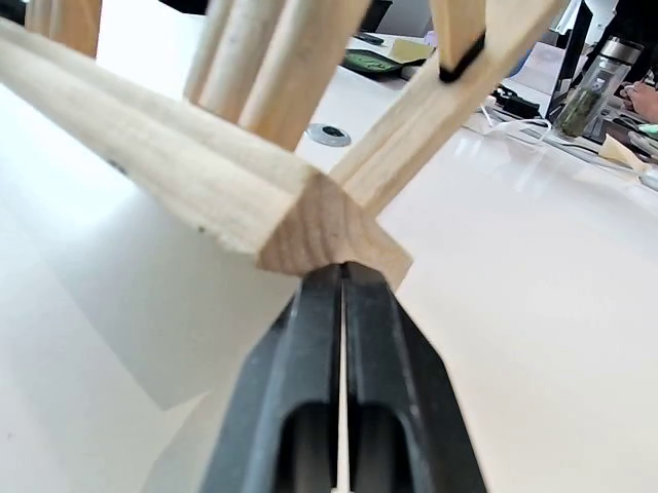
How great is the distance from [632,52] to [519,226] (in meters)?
0.547

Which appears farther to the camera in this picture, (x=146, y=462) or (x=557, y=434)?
(x=557, y=434)

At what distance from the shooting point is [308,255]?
0.294 feet

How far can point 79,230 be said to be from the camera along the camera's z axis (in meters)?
0.194

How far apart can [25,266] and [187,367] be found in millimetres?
114

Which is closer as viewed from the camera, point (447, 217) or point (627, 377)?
point (627, 377)

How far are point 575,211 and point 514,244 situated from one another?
0.541 ft

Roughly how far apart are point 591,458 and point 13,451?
25.8cm

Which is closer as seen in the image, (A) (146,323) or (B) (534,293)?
(A) (146,323)

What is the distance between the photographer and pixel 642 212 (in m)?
0.445

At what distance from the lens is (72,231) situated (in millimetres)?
192

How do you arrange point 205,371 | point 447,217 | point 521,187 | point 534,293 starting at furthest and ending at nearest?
point 521,187
point 447,217
point 534,293
point 205,371

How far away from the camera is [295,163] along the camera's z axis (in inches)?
3.26

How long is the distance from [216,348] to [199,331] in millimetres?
13

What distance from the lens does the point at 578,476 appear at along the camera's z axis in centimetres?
15.1

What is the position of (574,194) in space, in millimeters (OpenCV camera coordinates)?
(330, -92, 432)

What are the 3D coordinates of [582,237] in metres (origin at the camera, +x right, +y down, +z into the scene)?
(0.269, -0.025, 0.340)

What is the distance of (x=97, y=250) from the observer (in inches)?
7.26

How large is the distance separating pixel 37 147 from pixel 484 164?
19.36 inches

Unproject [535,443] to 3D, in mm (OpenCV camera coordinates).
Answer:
(102, 93, 159)

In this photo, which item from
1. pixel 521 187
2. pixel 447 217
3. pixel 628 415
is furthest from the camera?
pixel 521 187

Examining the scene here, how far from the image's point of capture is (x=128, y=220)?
8.12 inches

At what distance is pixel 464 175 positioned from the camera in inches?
15.56
